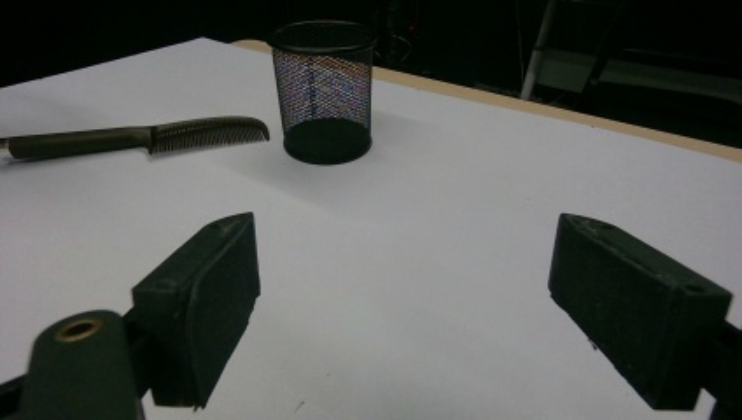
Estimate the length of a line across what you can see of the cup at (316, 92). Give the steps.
Actual span ≈ 7.4 cm
Edges: (279, 92), (370, 92)
Span in the image = 370 − 279 = 91 px
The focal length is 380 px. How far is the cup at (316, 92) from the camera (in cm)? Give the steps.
Depth = focal length × actual span / span in the image = 380 × 7.4 / 91 = 30.9 cm
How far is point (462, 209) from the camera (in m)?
0.289
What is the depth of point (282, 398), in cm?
17.6
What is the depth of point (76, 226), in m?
0.263
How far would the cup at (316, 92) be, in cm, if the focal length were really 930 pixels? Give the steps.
Depth = focal length × actual span / span in the image = 930 × 7.4 / 91 = 75.6 cm
